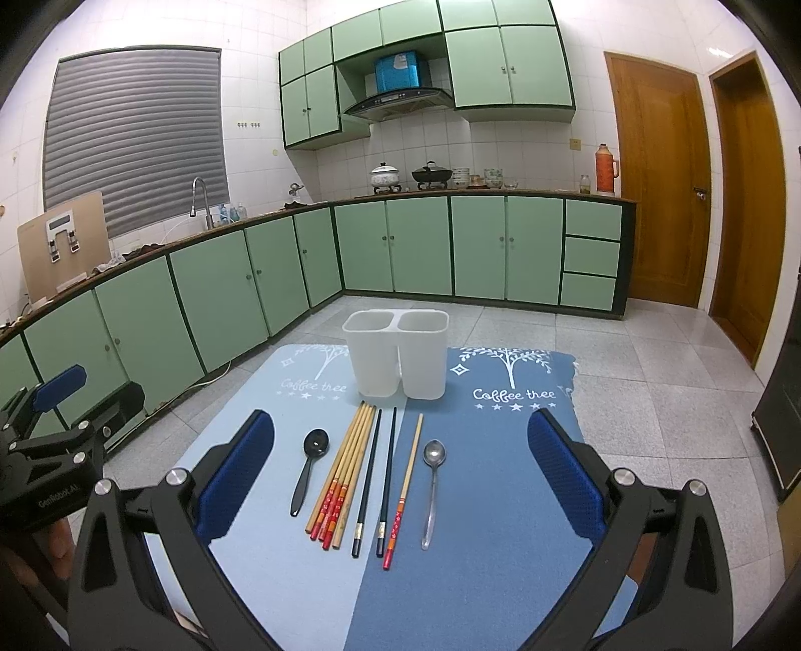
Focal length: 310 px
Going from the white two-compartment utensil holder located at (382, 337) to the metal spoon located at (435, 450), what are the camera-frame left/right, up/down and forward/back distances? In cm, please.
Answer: 7.0 cm to the right / 14.2 cm down / 6.3 cm back.
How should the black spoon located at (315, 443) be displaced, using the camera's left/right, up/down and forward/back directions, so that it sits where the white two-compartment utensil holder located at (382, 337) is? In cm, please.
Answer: 8.9 cm to the right / 14.3 cm up / 4.8 cm forward.
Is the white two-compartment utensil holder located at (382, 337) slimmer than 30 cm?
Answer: Yes.
